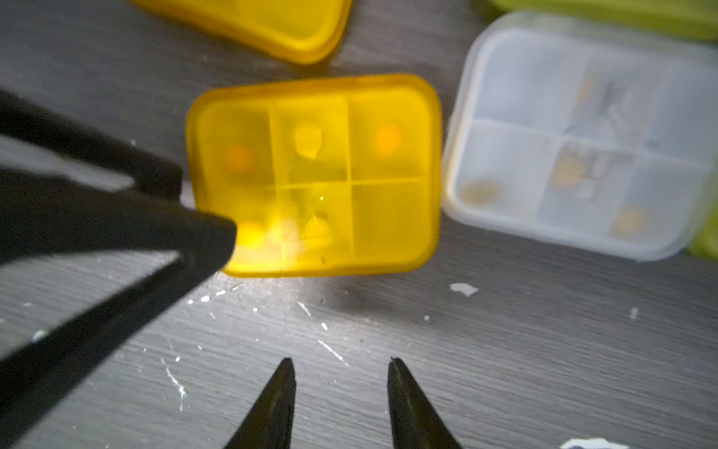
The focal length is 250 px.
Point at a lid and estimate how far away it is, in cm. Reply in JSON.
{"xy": [315, 158], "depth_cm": 8.9}
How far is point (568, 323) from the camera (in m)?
0.119
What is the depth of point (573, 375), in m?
0.124
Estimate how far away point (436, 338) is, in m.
0.125
